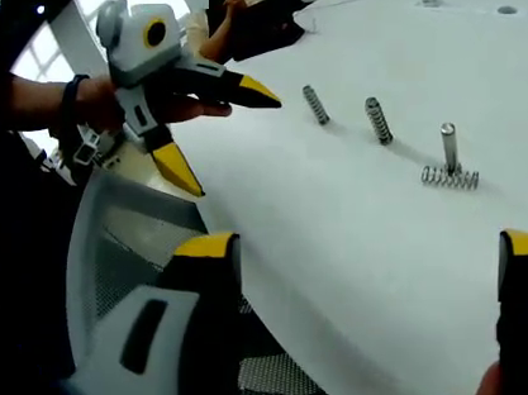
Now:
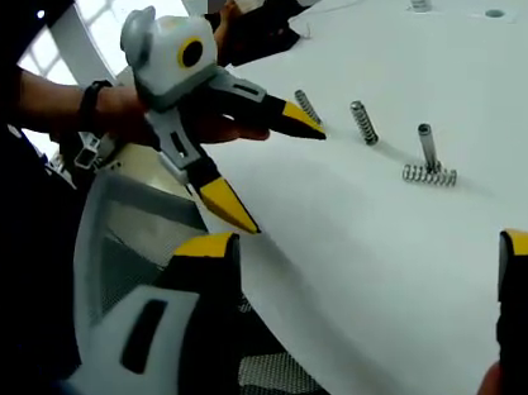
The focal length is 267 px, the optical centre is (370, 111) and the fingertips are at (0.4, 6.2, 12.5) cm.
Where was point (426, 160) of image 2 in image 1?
[446, 161]
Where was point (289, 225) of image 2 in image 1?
[294, 226]
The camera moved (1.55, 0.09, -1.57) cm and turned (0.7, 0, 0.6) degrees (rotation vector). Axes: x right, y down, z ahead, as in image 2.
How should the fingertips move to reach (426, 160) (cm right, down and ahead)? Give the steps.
Match in image 1: (446, 161)
Lens distortion: small
Without the rotation = (446, 161) rotated by (-0.7, 0, -0.6) degrees = (447, 164)
Disparity in x = 447 - 426 = 21 px
Pixels from centre = 447 - 370 = 77 px
Depth = (focal length * move right - pixels from centre * move ahead) / disparity = (267 * 1.55 - 77 * (-1.57)) / 21 = (413.85 - (-120.89)) / 21 = 534.74 / 21 = 25.5 cm
Right of the camera = (x - centre x) * depth / focal length = (426 - 370) * 25.5 / 267 = 5.3 cm
Down from the camera = (y - centre y) * depth / focal length = (160 - 111) * 25.5 / 267 = 4.7 cm
From the fingertips = (right, down, depth) - fingertips = (5.3, 4.7, 25.5) - (0.4, 6.2, 12.5) = (4.9, -1.5, 13.0) cm
Between the fingers? no
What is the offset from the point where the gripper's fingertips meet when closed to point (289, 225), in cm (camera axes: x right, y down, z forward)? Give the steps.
Match in image 1: (294, 226)
Lens distortion: too large to triangulate
Depth by eye ≈ 25.5 cm
Right of the camera ≈ -8.6 cm
Down from the camera ≈ 12.2 cm
From the fingertips = (right, down, depth) - fingertips = (-8.6, 12.2, 25.5) - (0.4, 6.2, 12.5) = (-9.0, 6.0, 13.0) cm
Between the fingers? no
